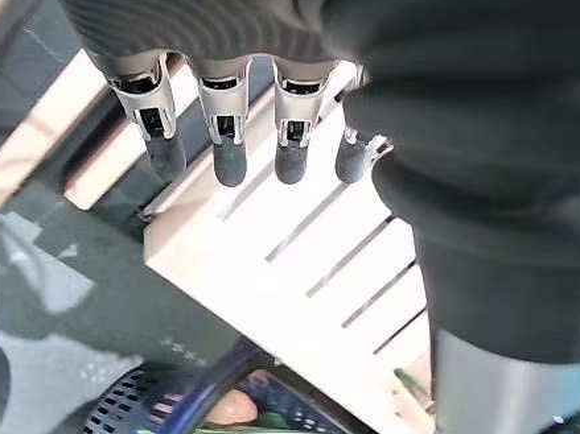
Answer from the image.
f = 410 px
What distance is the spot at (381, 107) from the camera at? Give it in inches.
Around 2.6 in

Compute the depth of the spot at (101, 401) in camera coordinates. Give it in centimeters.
Around 49.6 cm

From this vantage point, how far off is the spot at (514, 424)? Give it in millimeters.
Around 74 mm

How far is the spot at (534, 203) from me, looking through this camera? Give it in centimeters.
Around 5.7 cm

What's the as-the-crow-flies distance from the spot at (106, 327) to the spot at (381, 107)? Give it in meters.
Around 0.716 m

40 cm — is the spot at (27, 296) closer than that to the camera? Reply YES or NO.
NO

